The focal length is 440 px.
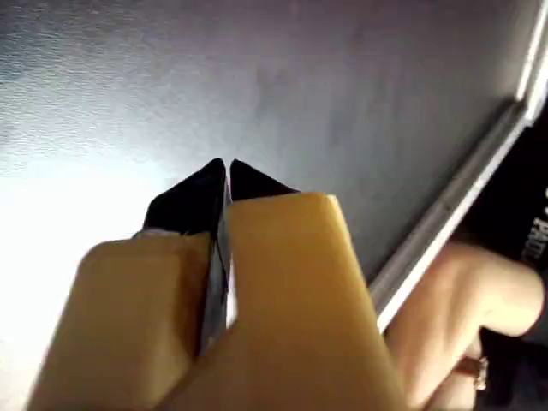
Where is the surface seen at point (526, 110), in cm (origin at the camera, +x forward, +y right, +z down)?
(46.1, 25.6, -11.6)

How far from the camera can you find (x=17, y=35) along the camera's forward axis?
156 millimetres

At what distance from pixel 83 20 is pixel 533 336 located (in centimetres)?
64.4

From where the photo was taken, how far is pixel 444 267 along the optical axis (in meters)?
0.557

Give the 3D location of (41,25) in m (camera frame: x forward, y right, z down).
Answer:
(0.159, -0.086, -0.071)

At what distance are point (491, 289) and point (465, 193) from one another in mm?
177

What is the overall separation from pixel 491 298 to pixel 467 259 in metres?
0.055

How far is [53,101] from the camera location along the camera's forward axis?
0.175 metres

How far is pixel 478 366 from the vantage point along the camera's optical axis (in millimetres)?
607

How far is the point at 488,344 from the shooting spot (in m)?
0.637

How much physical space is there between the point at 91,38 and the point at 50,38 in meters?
0.015

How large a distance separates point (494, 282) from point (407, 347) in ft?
0.469

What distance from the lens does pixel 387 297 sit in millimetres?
407

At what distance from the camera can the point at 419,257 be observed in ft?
1.342

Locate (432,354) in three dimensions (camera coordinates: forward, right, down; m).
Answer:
(0.578, 0.198, 0.171)

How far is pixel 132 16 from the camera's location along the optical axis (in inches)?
6.98

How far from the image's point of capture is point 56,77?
0.171 metres
